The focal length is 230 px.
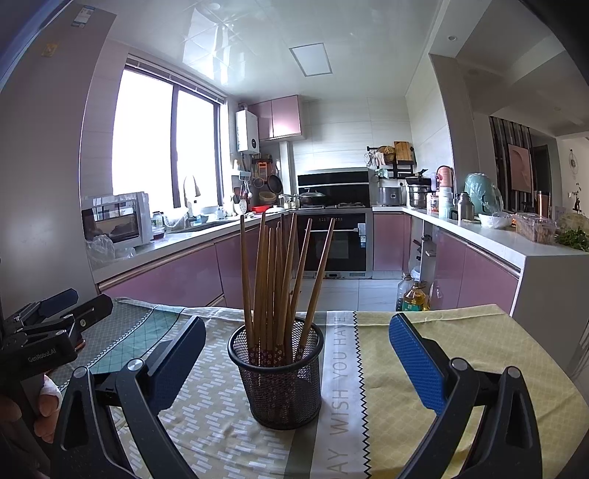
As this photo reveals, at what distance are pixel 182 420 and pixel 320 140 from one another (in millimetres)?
2995

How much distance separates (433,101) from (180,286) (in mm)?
2307

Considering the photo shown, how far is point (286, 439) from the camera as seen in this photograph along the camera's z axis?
168mm

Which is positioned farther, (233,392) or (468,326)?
(468,326)

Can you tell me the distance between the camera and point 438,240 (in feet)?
3.682

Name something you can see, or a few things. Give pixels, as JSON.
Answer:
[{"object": "black mesh holder", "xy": [282, 376]}]

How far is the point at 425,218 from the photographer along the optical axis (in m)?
1.324

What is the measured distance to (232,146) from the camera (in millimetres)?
2266

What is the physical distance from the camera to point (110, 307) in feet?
0.448

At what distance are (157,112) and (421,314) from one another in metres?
2.096

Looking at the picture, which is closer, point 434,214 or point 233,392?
point 233,392

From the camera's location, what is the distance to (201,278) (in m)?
1.073

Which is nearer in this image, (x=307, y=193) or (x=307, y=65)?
(x=307, y=65)

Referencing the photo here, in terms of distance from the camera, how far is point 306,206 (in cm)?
254.0

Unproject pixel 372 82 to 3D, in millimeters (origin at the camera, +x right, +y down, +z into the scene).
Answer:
(875, -1963, 1915)

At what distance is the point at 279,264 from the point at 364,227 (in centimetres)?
216.2

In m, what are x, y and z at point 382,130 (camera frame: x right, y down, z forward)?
(1.091, -1.568, 2.403)

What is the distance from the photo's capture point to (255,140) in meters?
2.486
